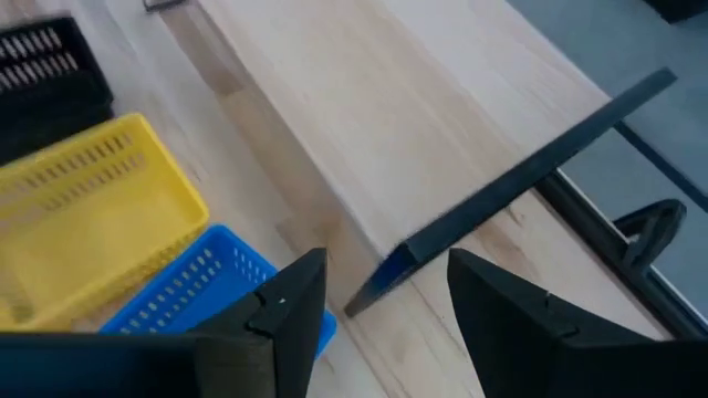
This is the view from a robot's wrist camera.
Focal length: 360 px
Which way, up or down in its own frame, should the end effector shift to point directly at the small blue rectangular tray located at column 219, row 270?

Down

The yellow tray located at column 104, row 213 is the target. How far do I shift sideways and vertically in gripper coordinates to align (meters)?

0.222 meters left, 0.061 meters down

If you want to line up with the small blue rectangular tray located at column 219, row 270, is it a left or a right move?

Left

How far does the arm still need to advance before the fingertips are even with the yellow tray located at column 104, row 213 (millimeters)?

182 millimeters

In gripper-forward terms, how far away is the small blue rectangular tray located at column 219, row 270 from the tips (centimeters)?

16.0 centimeters

